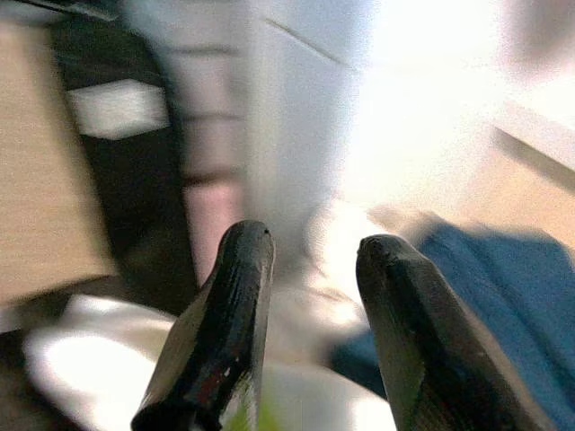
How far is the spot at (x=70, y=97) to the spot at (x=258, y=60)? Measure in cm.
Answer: about 16.4 centimetres
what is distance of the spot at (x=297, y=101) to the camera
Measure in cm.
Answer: about 26.4 centimetres
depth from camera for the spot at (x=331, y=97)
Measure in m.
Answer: about 0.230 metres
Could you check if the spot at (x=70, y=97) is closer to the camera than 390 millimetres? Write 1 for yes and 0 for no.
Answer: 1
